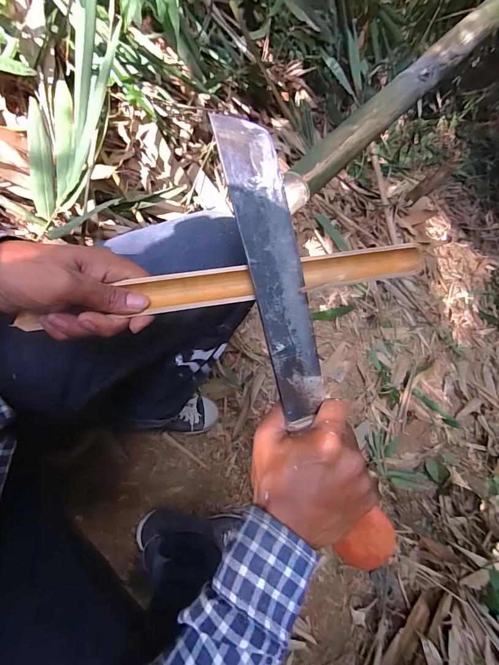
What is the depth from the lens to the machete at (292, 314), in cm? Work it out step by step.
Edges: (226, 115), (370, 570)
True span across the line of sight ≈ 39.5 cm
Apparent span = sqrt((370 - 226)^2 + (570 - 115)^2) = 477 px
Focal length ≈ 350 px
Distance from the camera = focal length * true span / apparent span = 350 * 39.5 / 477 = 29.0 cm
